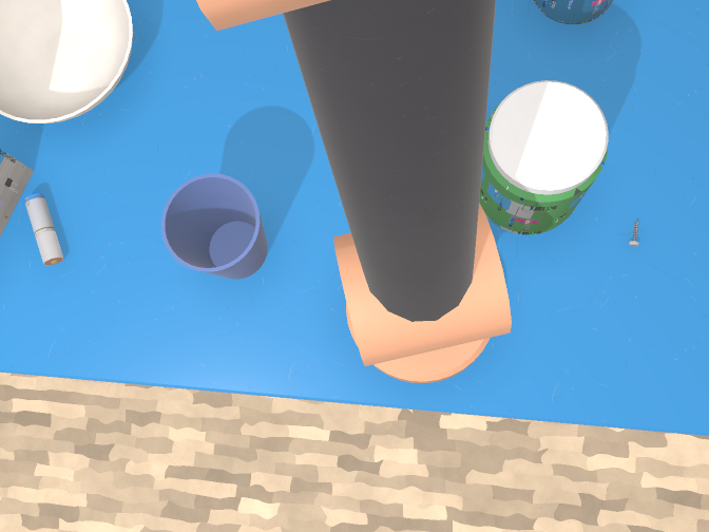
In camera coordinates, the cup seen at (214, 227) has a depth of 29 inches.
Given the jar seen at (540, 155) and the surface at (687, 197), the farther one from the lens is the surface at (687, 197).
From the lens, the bowl seen at (48, 55) is about 31 inches away.
